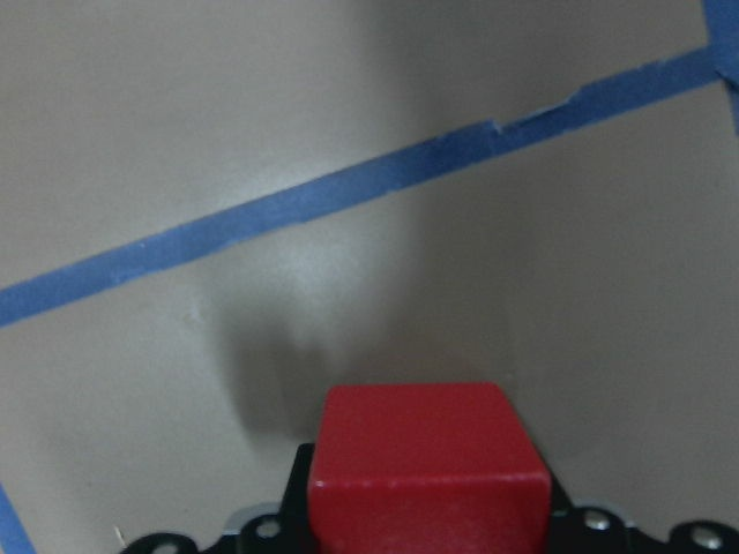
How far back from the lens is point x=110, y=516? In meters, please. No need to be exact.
About 0.18 m
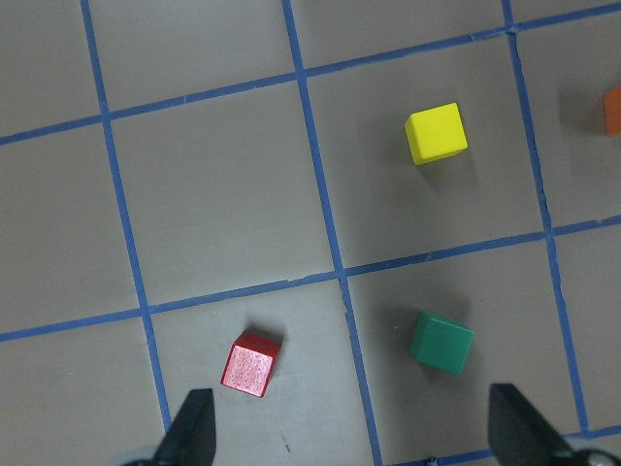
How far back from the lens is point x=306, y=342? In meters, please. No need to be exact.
About 0.54 m
